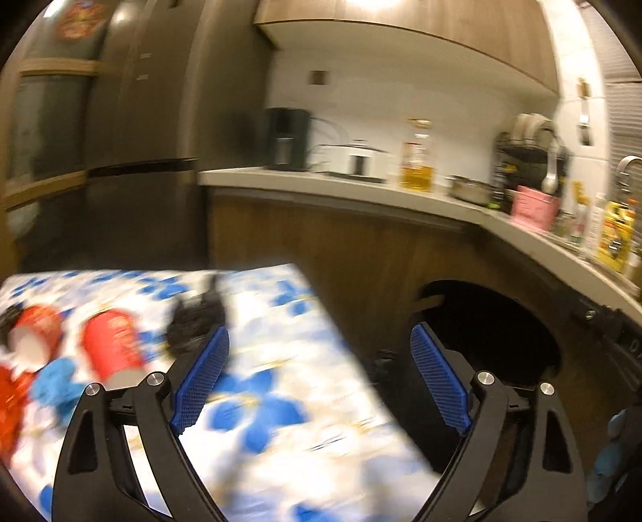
How much extra distance from the camera does the surface at (x=441, y=193) have compared with the surface at (x=147, y=253)? In metres, please. -> 0.330 metres
Depth difference? the surface at (x=368, y=353) vs. the surface at (x=506, y=361). In metres, please. -> 0.692 metres
From this vantage point, how far off is the surface at (x=318, y=384)? In metres, please. -> 0.241 metres
Estimate the camera's range to the surface at (x=326, y=131). In metres, please. -> 1.166 metres
depth of the surface at (x=488, y=381)
In metres, please. -> 0.062 metres
